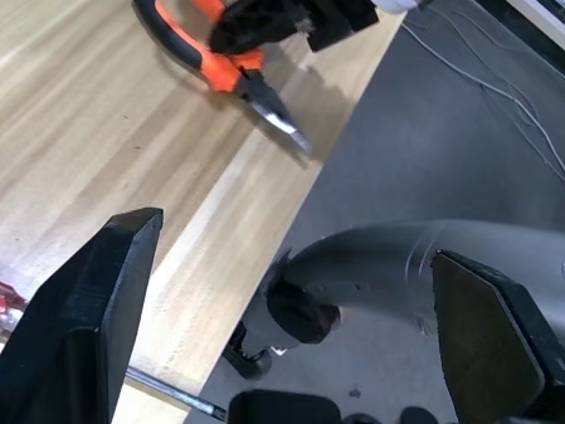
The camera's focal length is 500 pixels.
Prompt: Looking at this photo, is the spot at pixel 67,108 or the spot at pixel 410,253 farther from where the picture was taken?
Response: the spot at pixel 410,253

Prompt: how far away is the spot at pixel 432,125 from the camera in this shot
Response: 1.40 m

Prompt: Could you check which is nearer to the camera, the spot at pixel 430,196 or the spot at pixel 441,25?
Response: the spot at pixel 430,196

Prompt: I want to know how far the spot at pixel 410,253 is from the spot at pixel 441,25.
Response: 1.43 m

Prompt: I'd like the distance from the camera to the spot at pixel 546,201.
Response: 1.48 m

Prompt: The spot at pixel 471,181 — depth?
Response: 1.37 m

Prompt: How much is the distance from the spot at pixel 430,196 to the spot at pixel 471,181?
Response: 0.17 m

